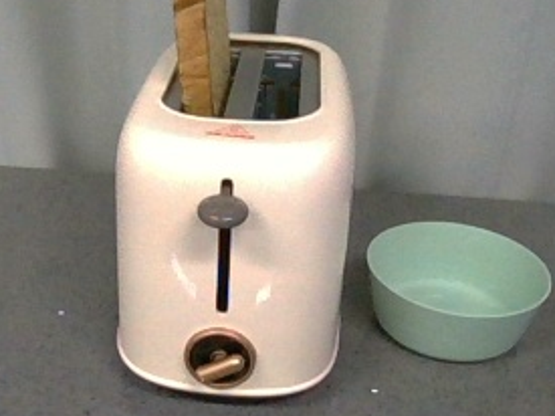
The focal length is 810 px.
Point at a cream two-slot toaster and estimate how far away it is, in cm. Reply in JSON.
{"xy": [235, 200], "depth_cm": 38.6}
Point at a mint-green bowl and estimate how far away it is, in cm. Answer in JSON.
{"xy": [459, 291], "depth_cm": 58.3}
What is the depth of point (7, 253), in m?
0.628
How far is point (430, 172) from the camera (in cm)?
73.5
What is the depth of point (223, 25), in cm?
48.5
